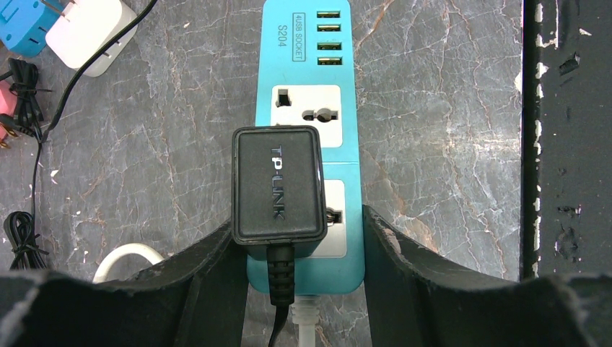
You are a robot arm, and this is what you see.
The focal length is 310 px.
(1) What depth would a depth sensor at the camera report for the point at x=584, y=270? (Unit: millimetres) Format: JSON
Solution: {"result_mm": 156}
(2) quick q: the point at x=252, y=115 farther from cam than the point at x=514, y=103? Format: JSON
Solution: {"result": true}
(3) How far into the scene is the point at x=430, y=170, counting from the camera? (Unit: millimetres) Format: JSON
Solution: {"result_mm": 180}
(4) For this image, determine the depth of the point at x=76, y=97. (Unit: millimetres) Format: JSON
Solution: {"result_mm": 251}
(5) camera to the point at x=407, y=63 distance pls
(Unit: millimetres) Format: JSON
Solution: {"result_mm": 190}
